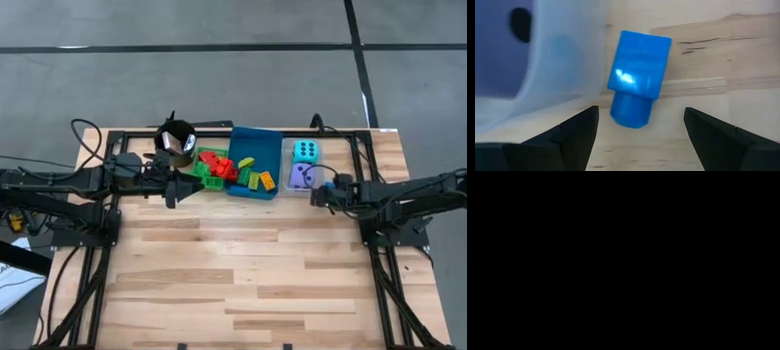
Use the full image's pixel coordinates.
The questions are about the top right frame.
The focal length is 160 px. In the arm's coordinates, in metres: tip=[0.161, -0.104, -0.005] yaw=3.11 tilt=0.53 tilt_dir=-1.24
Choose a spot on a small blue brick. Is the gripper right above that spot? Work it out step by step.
Small blue brick: at (639, 78)
Where the gripper would land: (642, 112)
Gap right in the picture ~ 0.000 m
Gap up in the picture ~ 0.021 m
Picture right, in the arm's axes = (cos(yaw), sin(yaw)) = (cos(3.11), sin(3.11)) = (-1.000, 0.032)
Picture up, in the arm's axes = (-sin(yaw), cos(yaw)) = (-0.032, -1.000)
Move = gap right * picture right + gap up * picture up = 0.000 * (-1.000, 0.032) + 0.021 * (-0.032, -1.000) = (-0.001, -0.021) m
Goal = tip + move = (0.161, -0.104) + (-0.001, -0.021) = (0.160, -0.125) m
Distance to move = sqrt((-0.001)**2 + (-0.021)**2) = 0.021 m
Lined up (within 0.02 m)? 0.021 >= 0.02, so no
